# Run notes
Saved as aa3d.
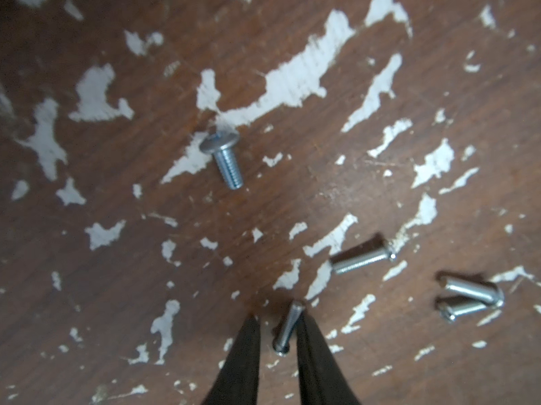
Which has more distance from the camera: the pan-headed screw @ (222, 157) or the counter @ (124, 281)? the counter
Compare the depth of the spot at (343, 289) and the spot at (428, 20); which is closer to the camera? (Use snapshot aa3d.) the spot at (428, 20)
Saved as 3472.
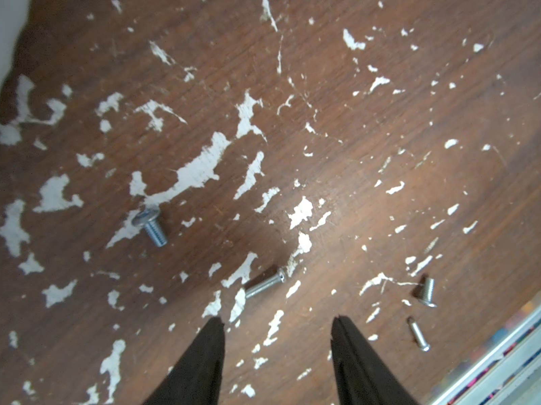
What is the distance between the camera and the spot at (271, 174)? ~4.3 in
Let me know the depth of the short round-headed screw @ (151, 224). ~3.8 in
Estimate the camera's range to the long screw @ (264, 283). ~4.5 in
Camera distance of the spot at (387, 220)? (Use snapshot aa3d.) ~3.2 in
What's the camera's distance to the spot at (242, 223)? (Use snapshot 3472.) ~4.4 in
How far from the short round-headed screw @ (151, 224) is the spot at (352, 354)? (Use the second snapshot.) ~3.5 in
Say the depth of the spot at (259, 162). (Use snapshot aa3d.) ~2.8 in
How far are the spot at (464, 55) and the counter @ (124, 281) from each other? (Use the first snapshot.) ~5.1 in
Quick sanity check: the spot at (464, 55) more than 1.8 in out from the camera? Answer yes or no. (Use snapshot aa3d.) yes
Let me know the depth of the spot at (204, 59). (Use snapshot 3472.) ~3.7 in
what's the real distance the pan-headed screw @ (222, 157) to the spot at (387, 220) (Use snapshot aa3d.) ~2.4 in
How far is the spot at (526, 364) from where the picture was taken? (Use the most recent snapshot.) ~7.4 in
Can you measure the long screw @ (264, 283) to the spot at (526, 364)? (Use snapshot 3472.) ~9.8 in
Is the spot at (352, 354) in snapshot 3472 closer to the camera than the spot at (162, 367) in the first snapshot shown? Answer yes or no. yes
